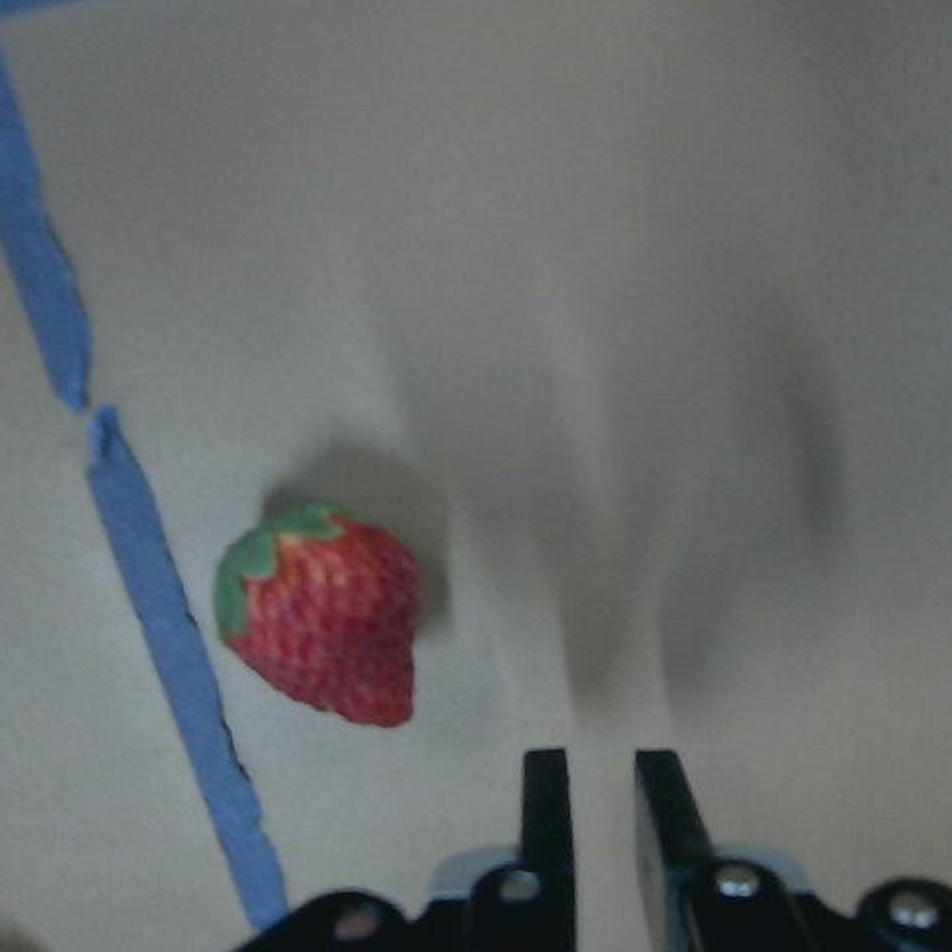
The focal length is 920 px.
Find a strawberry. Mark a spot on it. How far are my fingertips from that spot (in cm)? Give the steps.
Where the fingertips would meet: at (601, 810), depth ≈ 16.0 cm
Strawberry: at (315, 589), depth ≈ 13.9 cm
Ahead = object depth - fingertip depth = 13.9 - 16.0 = -2.1 cm
Right of the fingertips ≈ -4.5 cm
Down from the fingertips ≈ -4.1 cm
Straight-line distance = sqrt(ahead^2 + right^2 + down^2) = sqrt((-2.1)^2 + (-4.5)^2 + (-4.1)^2) = 6.4 cm
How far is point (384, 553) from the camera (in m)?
0.146
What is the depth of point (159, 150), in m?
0.143
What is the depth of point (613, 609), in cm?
17.2
